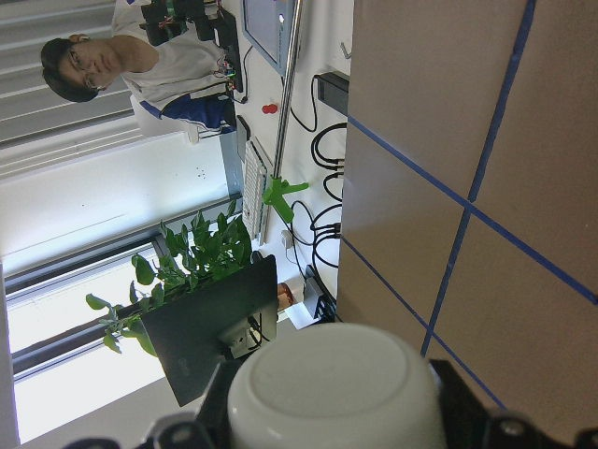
<question>What's the depth of the spot at (329, 269) in this frame?</question>
<answer>104 centimeters</answer>
<question>Report the depth value at the spot at (287, 248).</question>
<answer>129 centimeters</answer>
<question>Give me the range from the camera to the spot at (476, 164).</question>
<answer>46 centimeters</answer>
